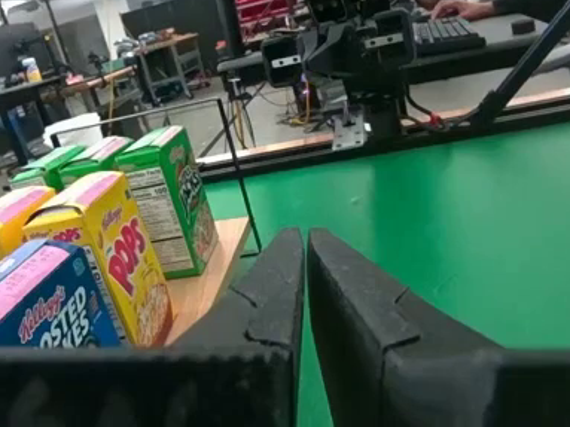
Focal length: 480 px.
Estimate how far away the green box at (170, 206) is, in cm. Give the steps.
True size ≈ 13.1 cm
Edges: (146, 134), (193, 274)
Size in the image = sqrt((193 - 146)^2 + (274 - 134)^2) = 148 px
Depth = focal length * true size / size in the image = 480 * 13.1 / 148 = 42.5 cm
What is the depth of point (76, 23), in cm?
518.8
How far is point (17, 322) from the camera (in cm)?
18.6
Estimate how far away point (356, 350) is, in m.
0.068
